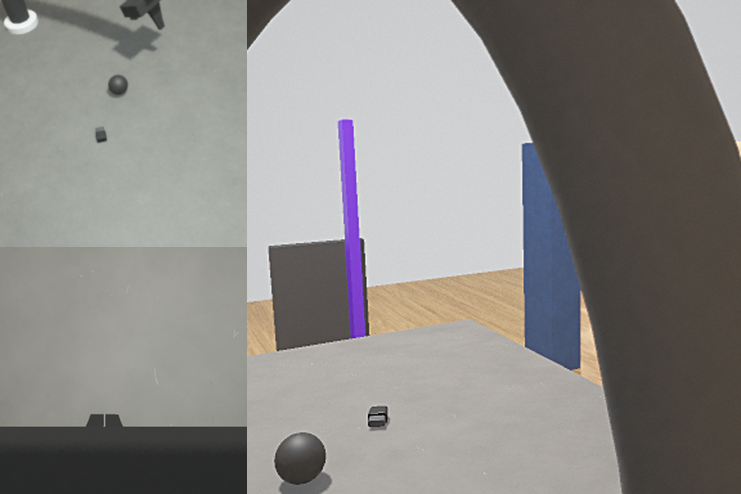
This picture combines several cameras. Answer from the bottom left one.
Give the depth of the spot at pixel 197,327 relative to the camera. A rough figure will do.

21 cm.

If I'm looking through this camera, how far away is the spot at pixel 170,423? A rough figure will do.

I'd say 20 cm.

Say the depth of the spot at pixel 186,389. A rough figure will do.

It's 20 cm away.

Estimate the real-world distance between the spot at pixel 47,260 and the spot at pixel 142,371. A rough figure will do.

Looks like 14 cm.

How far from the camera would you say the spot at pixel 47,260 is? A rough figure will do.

It's about 22 cm away.

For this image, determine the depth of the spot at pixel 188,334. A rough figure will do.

The camera is 21 cm from the spot at pixel 188,334.

